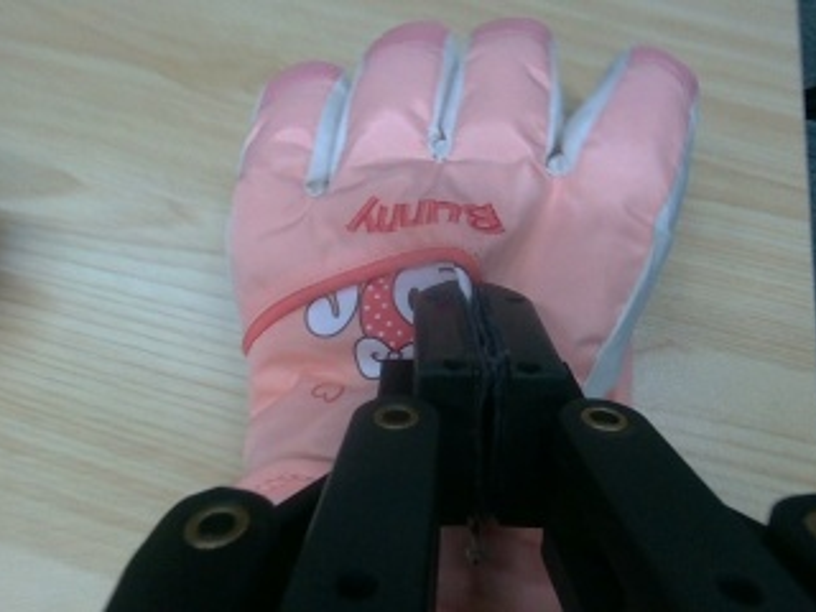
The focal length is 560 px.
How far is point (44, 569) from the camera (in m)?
0.123
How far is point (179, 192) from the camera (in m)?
0.169
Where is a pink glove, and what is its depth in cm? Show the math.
Location: (422, 182)
Endpoints: (234, 266), (667, 247)
Span in pixels = sqrt((667 - 234)^2 + (266 - 247)^2) = 433 px
Actual span: about 10.5 cm
Distance = focal length * actual span / span in pixels = 560 * 10.5 / 433 = 13.6 cm
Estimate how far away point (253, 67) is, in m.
0.193
